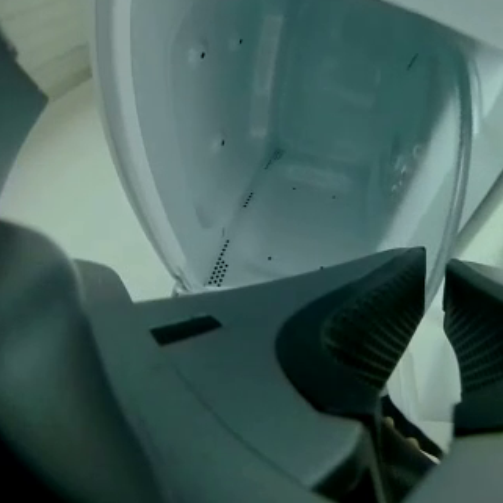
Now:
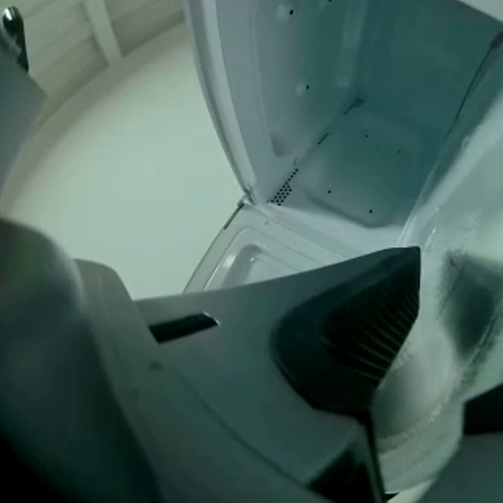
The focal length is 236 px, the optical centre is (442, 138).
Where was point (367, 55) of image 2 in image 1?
[281, 101]
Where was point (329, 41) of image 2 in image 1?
[241, 88]
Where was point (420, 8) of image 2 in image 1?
[333, 45]
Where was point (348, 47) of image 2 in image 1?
[261, 94]
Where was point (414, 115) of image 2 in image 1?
[340, 156]
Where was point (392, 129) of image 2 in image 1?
[320, 175]
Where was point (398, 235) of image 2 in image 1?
hidden
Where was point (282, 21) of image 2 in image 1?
[194, 66]
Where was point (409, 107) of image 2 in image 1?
[334, 149]
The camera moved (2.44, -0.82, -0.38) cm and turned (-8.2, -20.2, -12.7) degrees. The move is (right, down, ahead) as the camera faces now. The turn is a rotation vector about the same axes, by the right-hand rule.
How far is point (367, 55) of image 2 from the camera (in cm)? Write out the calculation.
Match in image 1: (281, 101)
Lens distortion: too large to triangulate
Depth by eye ≈ 36.5 cm
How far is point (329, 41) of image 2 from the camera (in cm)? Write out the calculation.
Match in image 1: (241, 88)
Lens distortion: too large to triangulate
Depth by eye ≈ 28.2 cm
